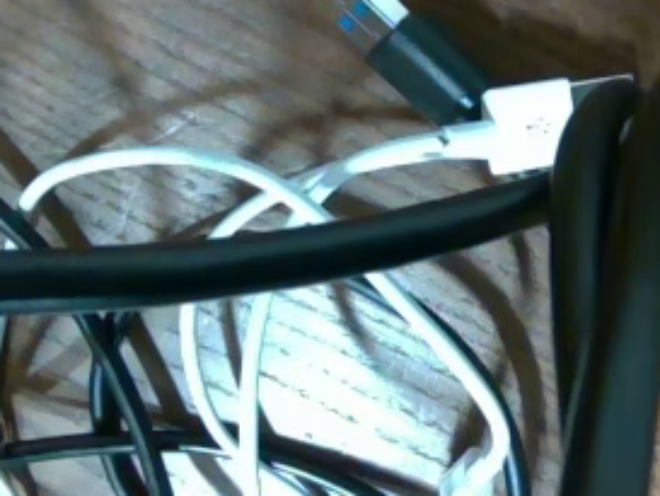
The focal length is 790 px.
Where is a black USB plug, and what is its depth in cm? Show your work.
Position in the image: (402, 42)
Edge pixels: (381, 72), (429, 21)
Apparent span = sqrt((429 - 381)^2 + (72 - 21)^2) = 70 px
Physical span: about 1.1 cm
Distance = focal length * physical span / apparent span = 790 * 1.1 / 70 = 12.4 cm
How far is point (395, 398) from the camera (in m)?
0.16
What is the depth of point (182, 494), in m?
0.17
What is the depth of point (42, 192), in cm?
14.6
